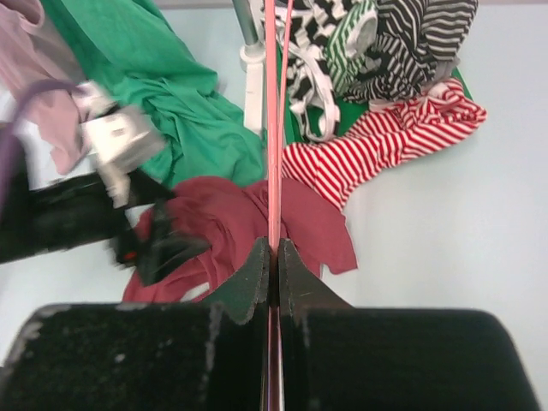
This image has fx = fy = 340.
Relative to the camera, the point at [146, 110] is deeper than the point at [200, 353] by 20.1 inches.
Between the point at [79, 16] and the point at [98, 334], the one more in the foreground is the point at [98, 334].
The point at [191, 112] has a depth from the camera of 20.9 inches.
